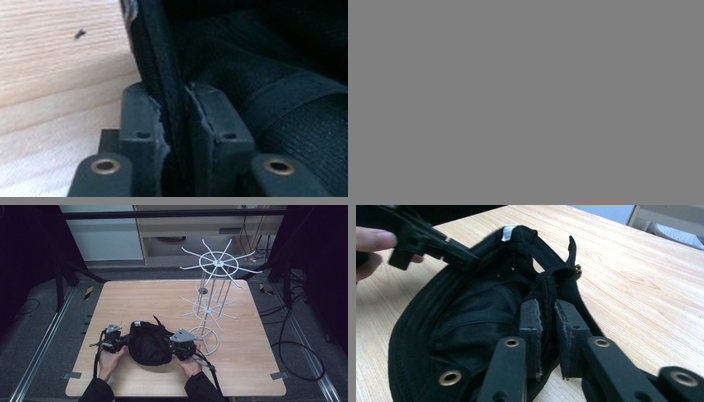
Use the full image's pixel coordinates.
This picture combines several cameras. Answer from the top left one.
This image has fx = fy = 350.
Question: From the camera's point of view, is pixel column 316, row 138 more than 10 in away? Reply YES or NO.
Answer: NO

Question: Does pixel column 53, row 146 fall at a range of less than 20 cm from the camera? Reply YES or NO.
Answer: YES

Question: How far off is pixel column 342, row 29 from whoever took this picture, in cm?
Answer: 15

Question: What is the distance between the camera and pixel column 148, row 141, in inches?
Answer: 3

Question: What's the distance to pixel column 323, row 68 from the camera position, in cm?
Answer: 16

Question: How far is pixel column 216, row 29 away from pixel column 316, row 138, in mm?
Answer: 69

